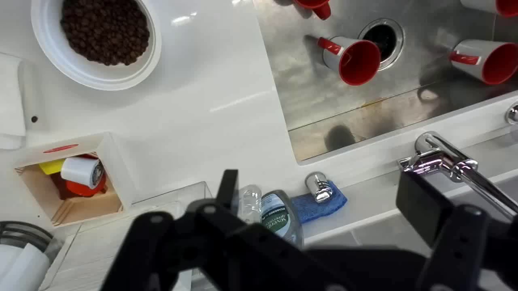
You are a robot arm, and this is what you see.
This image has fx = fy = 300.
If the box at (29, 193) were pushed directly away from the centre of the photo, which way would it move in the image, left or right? Left.
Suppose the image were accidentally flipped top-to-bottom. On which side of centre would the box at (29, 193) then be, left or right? Left.
